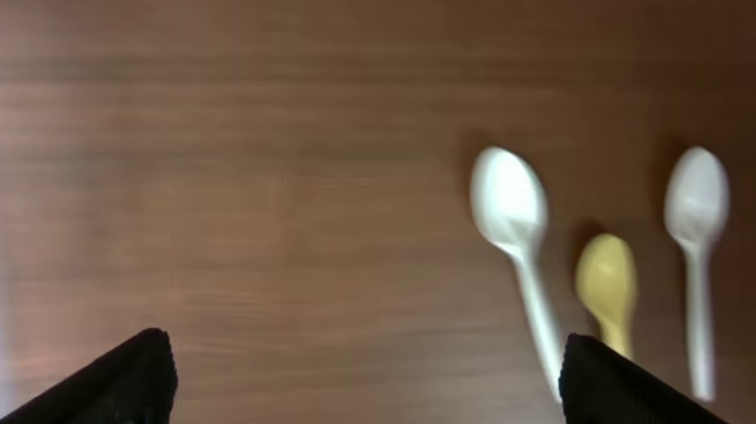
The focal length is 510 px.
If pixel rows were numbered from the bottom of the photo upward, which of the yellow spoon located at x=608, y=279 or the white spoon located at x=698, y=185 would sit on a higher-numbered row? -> the white spoon
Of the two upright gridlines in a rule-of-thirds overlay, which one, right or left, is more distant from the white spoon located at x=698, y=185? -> left
